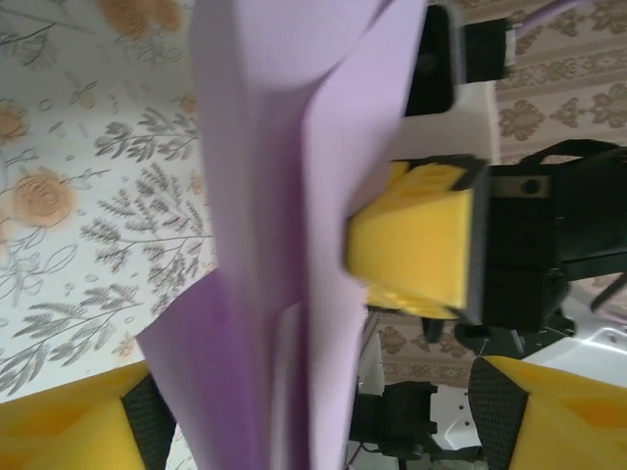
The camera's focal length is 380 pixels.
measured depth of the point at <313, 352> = 3.4 inches.
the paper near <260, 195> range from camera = 3.2 inches.
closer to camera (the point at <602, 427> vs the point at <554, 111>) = The point at <602, 427>.
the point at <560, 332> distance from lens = 10.2 inches.
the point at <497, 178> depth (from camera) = 6.3 inches.
